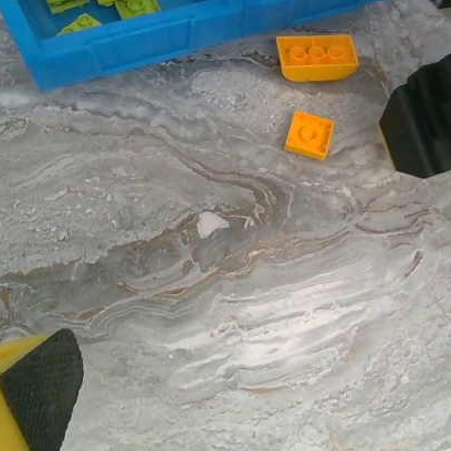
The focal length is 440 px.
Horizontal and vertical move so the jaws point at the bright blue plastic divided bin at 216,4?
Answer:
left: 52 mm, then up: 62 mm
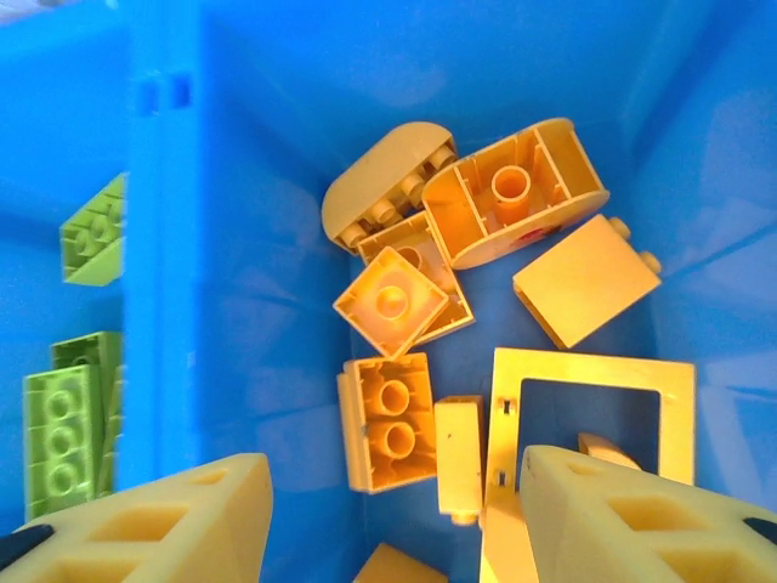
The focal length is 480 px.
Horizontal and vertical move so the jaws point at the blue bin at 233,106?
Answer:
left: 47 mm, then up: 62 mm
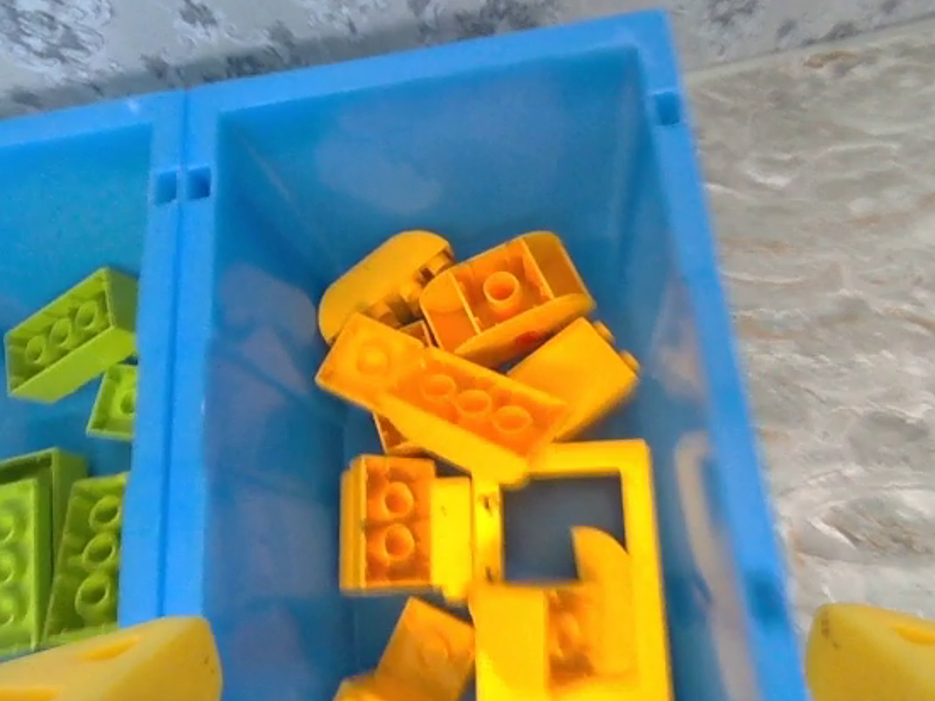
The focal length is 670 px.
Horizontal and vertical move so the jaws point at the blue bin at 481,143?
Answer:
left: 8 mm, then up: 52 mm
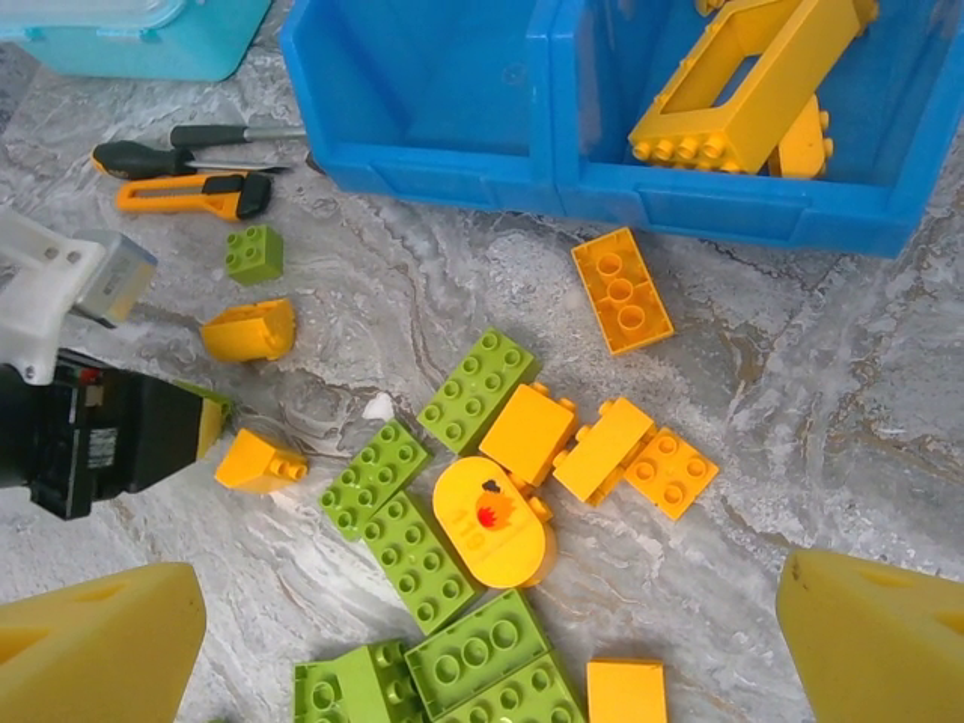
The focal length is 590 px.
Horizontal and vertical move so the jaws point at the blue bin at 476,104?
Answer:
left: 5 mm, then up: 61 mm
